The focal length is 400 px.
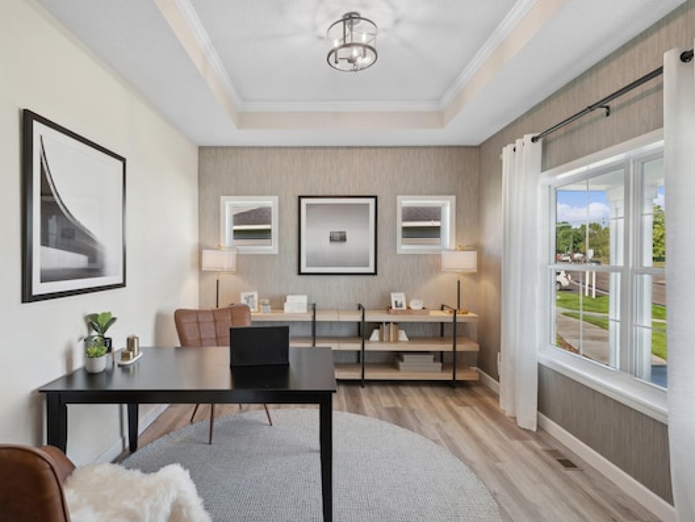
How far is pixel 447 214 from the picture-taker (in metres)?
4.46

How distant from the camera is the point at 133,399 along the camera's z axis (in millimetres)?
1929

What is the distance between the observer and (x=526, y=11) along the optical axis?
7.52 ft

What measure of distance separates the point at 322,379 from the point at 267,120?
9.02ft

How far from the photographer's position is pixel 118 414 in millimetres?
2733

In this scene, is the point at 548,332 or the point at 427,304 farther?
the point at 427,304

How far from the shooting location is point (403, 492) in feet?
7.28

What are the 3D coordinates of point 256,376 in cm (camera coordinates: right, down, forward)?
(-46, 59, 207)

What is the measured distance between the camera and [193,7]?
93.9 inches

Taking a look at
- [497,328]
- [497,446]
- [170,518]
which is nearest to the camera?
[170,518]

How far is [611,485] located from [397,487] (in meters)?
1.24

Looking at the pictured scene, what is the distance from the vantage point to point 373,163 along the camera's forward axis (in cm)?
442

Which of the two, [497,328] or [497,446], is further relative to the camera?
[497,328]

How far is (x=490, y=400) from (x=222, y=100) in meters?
3.54

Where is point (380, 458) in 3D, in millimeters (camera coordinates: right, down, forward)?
(217, 1288, 2598)

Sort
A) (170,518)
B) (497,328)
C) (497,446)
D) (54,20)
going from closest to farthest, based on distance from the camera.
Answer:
1. (170,518)
2. (54,20)
3. (497,446)
4. (497,328)

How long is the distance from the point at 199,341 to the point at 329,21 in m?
2.54

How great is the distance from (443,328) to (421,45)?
2.80 meters

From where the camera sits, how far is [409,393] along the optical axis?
3.89 m

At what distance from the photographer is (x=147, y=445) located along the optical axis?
283 centimetres

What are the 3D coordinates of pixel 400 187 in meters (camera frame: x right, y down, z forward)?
(0.59, -0.81, 4.43)

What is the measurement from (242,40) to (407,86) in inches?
55.4

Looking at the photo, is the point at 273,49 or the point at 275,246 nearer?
the point at 273,49
